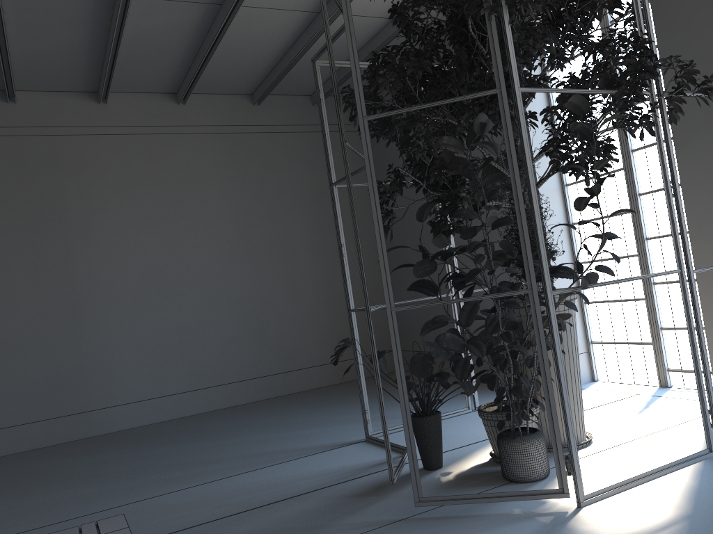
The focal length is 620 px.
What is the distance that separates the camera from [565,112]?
396 centimetres

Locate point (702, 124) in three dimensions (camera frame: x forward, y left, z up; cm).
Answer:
(460, -258, 106)

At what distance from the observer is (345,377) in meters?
9.10

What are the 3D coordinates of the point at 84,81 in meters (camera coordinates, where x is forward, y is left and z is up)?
(7.58, 3.34, 2.28)

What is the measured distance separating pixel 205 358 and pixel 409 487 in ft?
16.0

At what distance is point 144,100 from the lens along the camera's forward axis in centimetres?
822

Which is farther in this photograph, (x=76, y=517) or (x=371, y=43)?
(x=371, y=43)

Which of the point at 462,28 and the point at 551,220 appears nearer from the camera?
the point at 462,28

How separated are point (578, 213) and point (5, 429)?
688cm

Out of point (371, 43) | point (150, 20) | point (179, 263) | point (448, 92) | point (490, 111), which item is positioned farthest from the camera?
point (179, 263)

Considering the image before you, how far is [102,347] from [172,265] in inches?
52.9

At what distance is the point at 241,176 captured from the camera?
8.71 m

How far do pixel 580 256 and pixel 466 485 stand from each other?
3492mm

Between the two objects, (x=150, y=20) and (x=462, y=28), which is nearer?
(x=462, y=28)

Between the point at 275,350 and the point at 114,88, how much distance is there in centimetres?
406

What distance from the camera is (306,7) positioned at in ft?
21.3

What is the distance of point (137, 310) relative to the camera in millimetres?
7920

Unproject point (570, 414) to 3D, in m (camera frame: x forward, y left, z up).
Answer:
(3.28, -1.14, -0.79)

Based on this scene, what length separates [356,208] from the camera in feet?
31.1

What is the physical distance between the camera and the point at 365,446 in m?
5.18

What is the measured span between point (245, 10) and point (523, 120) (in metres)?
4.08

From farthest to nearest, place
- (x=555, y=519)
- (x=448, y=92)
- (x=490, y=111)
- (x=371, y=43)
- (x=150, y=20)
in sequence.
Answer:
(x=371, y=43) → (x=150, y=20) → (x=448, y=92) → (x=490, y=111) → (x=555, y=519)

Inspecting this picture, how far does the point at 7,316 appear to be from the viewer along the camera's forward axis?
7272 mm
